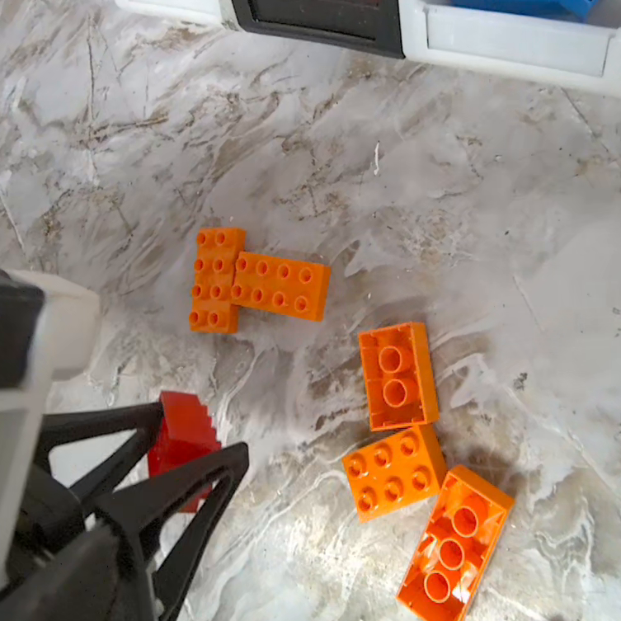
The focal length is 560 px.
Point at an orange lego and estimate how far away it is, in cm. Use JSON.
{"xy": [468, 517], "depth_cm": 27.0}
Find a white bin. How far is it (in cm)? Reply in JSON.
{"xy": [584, 56], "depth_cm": 25.3}
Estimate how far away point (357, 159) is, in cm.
34.0
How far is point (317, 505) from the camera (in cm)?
31.7
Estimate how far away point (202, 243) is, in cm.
36.3
